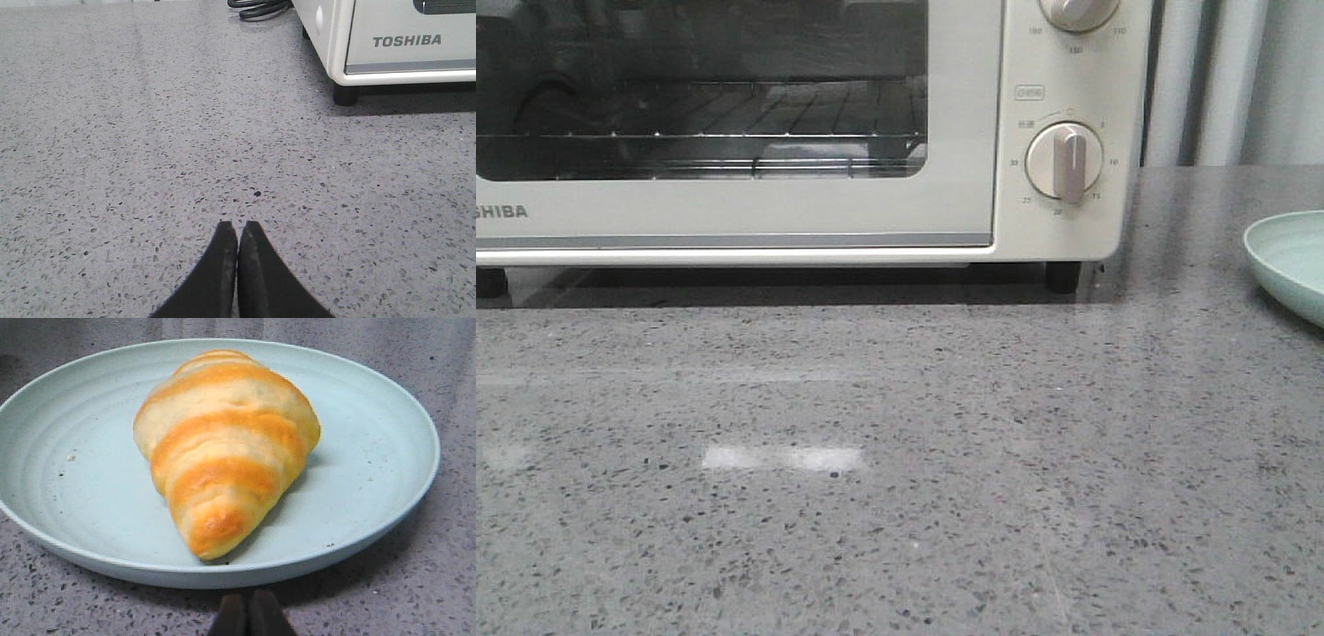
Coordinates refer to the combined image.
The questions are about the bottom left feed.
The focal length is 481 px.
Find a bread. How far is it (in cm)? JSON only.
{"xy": [226, 447], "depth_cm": 19.3}
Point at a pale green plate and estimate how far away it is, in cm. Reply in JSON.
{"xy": [62, 469], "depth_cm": 23.7}
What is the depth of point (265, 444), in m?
0.201
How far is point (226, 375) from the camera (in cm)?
21.1
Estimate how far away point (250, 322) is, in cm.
43.4
